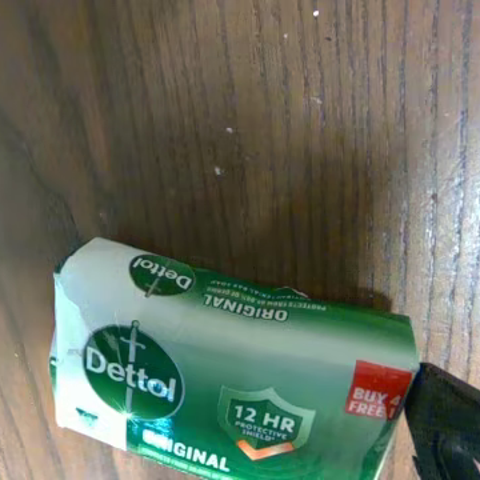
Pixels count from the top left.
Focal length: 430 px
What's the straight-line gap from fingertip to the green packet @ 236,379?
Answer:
About 11 mm
